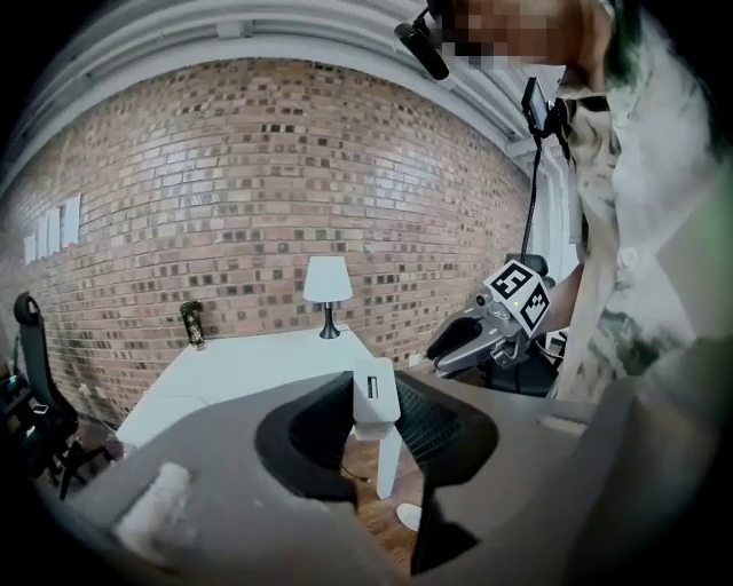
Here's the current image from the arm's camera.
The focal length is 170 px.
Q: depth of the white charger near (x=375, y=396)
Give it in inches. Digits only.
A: 3.8
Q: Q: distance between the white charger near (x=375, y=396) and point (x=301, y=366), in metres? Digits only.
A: 0.535
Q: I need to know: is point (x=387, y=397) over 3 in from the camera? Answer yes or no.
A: yes
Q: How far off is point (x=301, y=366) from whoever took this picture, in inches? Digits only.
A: 21.3
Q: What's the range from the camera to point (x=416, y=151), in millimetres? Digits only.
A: 890
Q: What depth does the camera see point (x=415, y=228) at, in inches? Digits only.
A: 38.5
